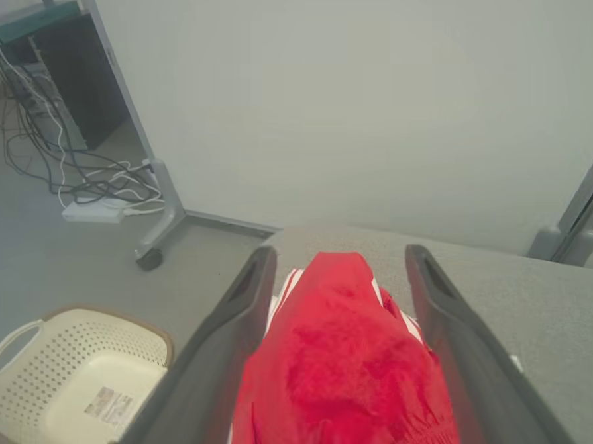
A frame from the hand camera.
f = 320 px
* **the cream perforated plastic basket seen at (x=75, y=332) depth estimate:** 70 centimetres
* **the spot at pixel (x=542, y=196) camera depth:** 55 centimetres
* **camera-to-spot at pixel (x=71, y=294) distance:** 91 centimetres
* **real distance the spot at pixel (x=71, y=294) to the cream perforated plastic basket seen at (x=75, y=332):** 25 centimetres
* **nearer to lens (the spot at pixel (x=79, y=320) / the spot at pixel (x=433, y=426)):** the spot at pixel (x=433, y=426)
